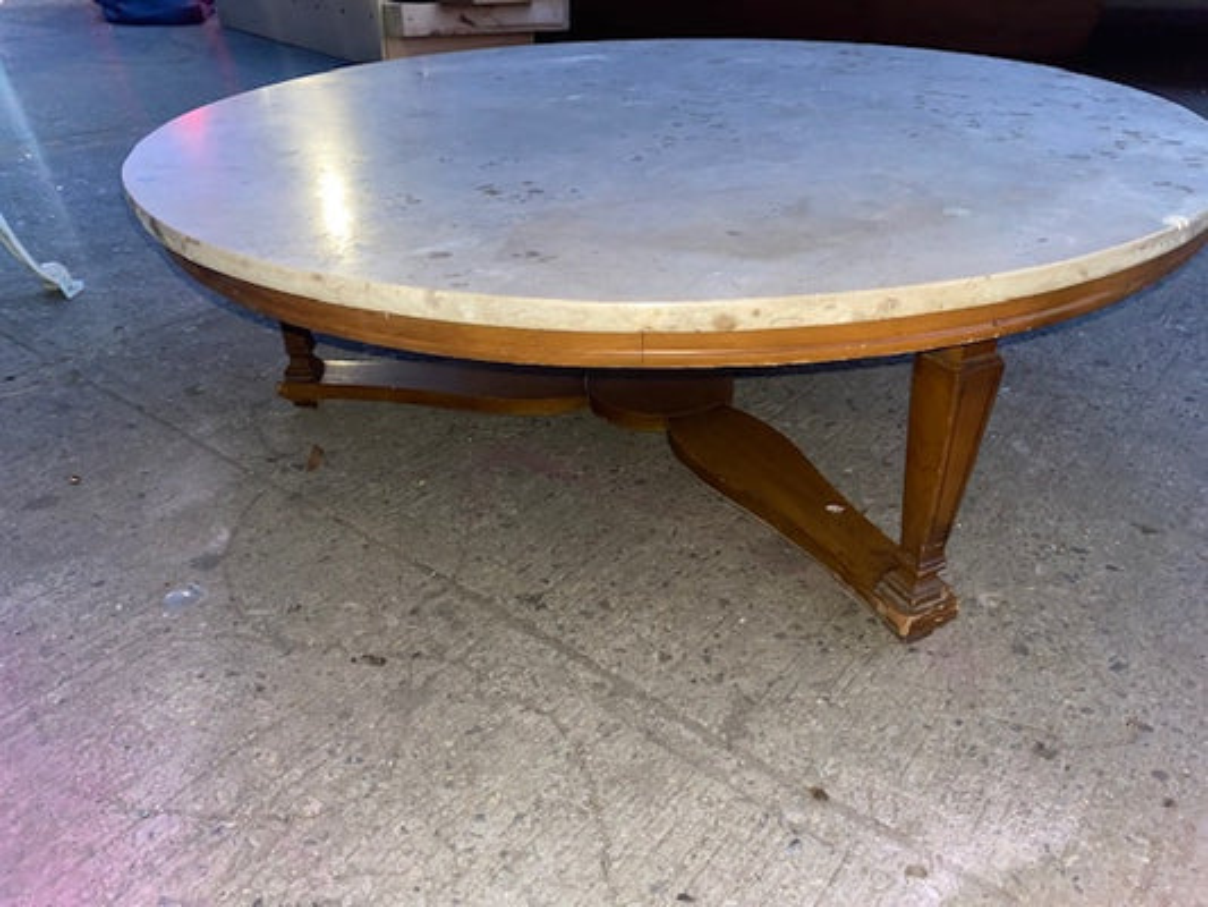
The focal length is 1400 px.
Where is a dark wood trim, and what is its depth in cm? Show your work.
Location: (699, 343)
Endpoints: (200, 280), (1206, 234)
Apparent size = √((1206 - 200)² + (280 - 234)²) = 1007 px
Real size ≈ 92.0 cm
Depth = focal length × real size / apparent size = 1400 × 92.0 / 1007 = 127.9 cm
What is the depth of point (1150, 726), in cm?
146.2
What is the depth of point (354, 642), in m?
1.594
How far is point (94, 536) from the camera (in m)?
1.785
